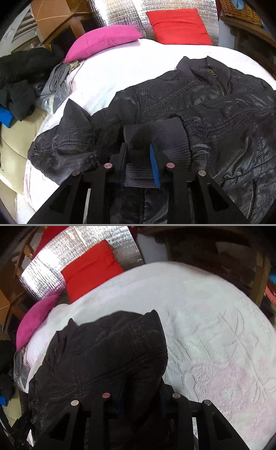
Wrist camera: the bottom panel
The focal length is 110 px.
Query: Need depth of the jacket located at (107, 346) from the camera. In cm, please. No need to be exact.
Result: 16cm.
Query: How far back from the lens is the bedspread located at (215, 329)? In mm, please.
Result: 140mm.
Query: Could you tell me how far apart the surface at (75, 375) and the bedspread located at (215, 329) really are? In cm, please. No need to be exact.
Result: 26cm.
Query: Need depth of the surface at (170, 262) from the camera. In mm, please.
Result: 354mm.
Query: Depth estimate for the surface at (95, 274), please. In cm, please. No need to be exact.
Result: 47cm.
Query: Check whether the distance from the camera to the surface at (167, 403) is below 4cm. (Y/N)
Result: N.
